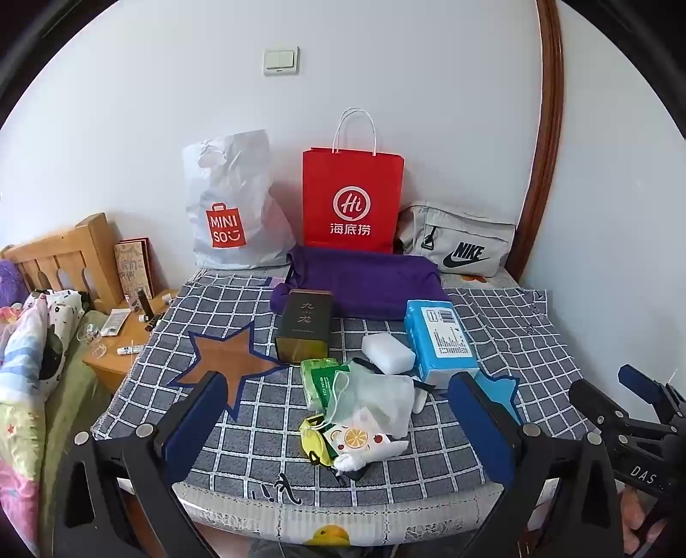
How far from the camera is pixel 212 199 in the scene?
0.48 metres

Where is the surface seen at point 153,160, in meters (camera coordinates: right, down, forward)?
(-0.556, -0.414, 0.567)

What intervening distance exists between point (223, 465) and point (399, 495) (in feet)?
0.72

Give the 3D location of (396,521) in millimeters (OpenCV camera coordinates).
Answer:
(68, 263, 221)

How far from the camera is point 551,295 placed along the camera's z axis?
63.0cm

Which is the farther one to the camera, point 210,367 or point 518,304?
point 518,304

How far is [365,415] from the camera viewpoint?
1.003 ft

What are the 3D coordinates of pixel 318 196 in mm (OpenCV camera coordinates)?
(-45, -233, 573)

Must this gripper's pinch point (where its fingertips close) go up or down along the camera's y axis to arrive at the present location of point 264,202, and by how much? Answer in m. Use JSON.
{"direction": "up", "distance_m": 0.232}

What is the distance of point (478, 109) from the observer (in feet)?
1.73

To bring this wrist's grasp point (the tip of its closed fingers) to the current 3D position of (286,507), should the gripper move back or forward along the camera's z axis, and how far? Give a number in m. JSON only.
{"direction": "forward", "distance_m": 0.103}

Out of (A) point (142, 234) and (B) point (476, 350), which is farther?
(A) point (142, 234)

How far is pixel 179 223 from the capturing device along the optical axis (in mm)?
698

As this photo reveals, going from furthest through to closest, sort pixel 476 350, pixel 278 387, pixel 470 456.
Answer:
pixel 476 350, pixel 278 387, pixel 470 456

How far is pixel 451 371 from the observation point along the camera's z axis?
13.84 inches

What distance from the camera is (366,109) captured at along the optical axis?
1.791ft

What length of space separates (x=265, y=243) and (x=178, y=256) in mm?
423

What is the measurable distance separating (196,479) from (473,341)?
517 mm

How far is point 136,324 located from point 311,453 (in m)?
0.73

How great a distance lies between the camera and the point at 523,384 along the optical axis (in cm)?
37.3

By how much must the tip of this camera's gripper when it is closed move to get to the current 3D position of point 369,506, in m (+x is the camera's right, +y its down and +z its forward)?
(0.037, 0.211, 0.109)

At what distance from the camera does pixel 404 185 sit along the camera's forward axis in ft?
2.21

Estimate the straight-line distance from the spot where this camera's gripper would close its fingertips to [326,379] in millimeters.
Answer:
231

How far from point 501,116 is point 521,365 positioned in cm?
69.0

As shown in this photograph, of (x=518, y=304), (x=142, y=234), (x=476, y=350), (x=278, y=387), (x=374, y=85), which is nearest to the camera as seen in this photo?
(x=278, y=387)

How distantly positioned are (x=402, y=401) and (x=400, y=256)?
1.349 ft

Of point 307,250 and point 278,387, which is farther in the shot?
point 307,250
